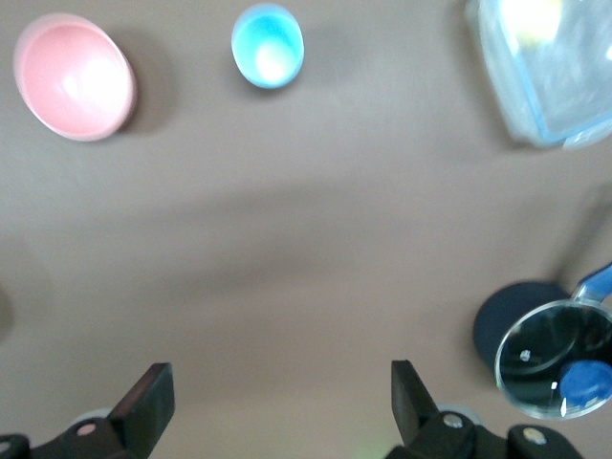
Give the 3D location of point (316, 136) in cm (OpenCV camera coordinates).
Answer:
(1.1, -12.6, 49.3)

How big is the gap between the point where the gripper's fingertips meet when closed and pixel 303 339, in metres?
0.42

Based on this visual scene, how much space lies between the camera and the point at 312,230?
0.53 metres

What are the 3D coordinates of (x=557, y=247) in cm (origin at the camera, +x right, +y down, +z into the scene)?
(35.4, 2.3, 51.9)

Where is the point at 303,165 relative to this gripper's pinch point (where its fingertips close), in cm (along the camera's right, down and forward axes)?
(0.4, -14.8, 34.0)

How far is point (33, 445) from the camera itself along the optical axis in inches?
25.48

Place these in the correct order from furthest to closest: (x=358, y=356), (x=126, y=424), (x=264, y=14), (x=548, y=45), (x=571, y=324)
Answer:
(x=358, y=356), (x=571, y=324), (x=548, y=45), (x=264, y=14), (x=126, y=424)

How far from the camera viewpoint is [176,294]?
560mm

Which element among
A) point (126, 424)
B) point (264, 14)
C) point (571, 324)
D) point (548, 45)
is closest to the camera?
point (126, 424)

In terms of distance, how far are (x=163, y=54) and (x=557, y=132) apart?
1.648ft

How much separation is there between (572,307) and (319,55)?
0.45m

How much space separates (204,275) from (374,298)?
10.05 inches

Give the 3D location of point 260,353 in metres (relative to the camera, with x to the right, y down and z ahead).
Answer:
(-0.075, 0.192, 0.581)

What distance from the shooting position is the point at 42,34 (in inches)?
17.41

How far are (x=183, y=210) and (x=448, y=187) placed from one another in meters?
0.37

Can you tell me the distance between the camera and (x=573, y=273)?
529 millimetres

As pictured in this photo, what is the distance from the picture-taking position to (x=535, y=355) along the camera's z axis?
500 millimetres

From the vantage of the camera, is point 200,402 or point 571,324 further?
point 200,402

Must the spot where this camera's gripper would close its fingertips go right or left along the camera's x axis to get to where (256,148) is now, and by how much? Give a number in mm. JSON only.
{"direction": "left", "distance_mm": 59}

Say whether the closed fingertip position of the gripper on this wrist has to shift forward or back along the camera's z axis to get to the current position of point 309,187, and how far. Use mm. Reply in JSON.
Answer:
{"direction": "forward", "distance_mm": 347}

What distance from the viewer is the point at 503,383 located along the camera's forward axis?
49.7 centimetres

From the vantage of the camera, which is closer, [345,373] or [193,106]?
[193,106]

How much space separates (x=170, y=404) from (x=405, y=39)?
47.3 cm

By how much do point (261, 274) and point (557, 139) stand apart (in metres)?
0.42

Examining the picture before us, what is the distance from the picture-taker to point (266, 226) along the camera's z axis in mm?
527

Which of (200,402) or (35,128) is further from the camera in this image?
(200,402)

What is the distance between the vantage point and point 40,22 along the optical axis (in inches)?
18.47
